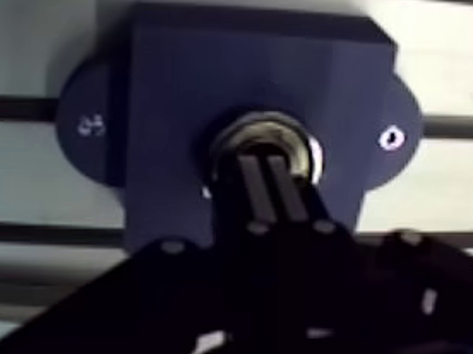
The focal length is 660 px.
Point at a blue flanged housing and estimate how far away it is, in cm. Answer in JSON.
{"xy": [175, 82], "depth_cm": 17.9}
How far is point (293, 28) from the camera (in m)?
0.180
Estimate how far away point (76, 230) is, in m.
0.238
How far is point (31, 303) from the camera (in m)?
0.240
